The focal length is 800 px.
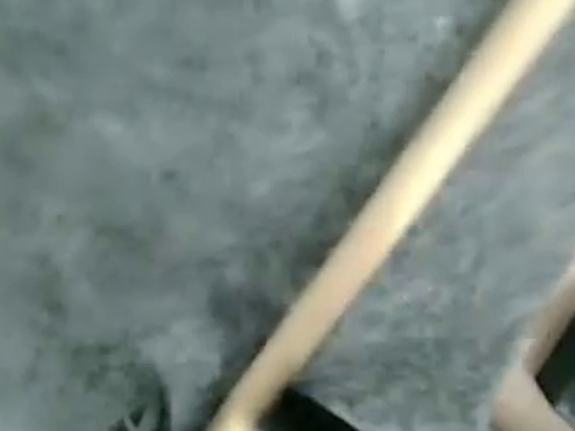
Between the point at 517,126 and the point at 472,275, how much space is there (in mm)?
24

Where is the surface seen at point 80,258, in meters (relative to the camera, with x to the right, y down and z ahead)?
(-0.029, 0.006, 0.112)

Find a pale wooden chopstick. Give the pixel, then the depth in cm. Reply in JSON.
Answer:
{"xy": [433, 149], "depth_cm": 10.9}

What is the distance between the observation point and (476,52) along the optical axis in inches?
4.13

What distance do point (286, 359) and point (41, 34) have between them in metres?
0.059

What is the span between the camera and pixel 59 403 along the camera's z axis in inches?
4.88

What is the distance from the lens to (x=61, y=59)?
98 millimetres

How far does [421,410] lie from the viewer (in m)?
0.134

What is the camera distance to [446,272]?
0.121 metres

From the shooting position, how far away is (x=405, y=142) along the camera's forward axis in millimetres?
110

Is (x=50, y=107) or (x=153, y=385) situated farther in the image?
(x=153, y=385)

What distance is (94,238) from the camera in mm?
111

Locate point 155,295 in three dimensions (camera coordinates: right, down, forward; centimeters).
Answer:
(-1.9, 1.2, 11.7)

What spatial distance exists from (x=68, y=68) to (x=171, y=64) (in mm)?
13

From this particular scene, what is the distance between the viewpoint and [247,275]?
0.117 meters

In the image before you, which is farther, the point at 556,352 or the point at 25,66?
the point at 556,352
